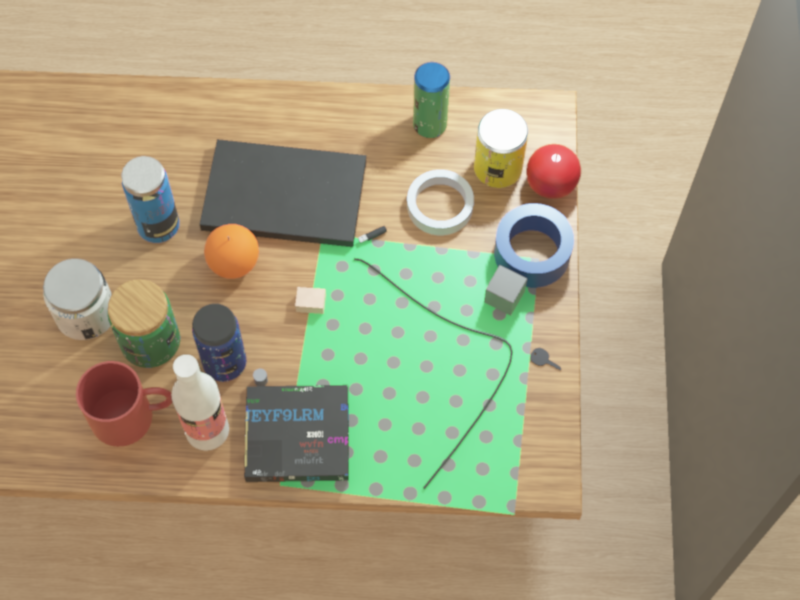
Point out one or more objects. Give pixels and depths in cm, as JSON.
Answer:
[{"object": "cube", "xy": [505, 290], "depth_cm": 203.9}, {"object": "jar", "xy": [77, 298], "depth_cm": 197.1}]

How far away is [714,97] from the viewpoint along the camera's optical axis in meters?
2.945

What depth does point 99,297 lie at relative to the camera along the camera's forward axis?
1983 millimetres

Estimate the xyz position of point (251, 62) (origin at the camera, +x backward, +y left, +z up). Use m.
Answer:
(-2.977, 0.307, 0.491)

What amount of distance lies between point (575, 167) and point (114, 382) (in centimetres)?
72.9

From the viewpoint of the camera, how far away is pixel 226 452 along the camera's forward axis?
198.2 cm

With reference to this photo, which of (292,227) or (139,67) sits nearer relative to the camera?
(292,227)

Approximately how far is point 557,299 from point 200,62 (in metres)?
1.203

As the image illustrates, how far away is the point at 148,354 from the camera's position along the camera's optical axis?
1986 mm

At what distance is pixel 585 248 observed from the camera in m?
2.796

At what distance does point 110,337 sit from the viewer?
2.054 m

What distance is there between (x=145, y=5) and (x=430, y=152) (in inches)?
43.47

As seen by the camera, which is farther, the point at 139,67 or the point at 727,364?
the point at 139,67

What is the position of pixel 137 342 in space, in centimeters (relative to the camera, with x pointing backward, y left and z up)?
(-194.6, 35.5, -5.7)

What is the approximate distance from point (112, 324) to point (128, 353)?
6.5 cm

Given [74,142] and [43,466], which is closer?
[43,466]

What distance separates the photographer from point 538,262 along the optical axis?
6.739 ft

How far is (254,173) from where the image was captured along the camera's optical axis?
7.040ft
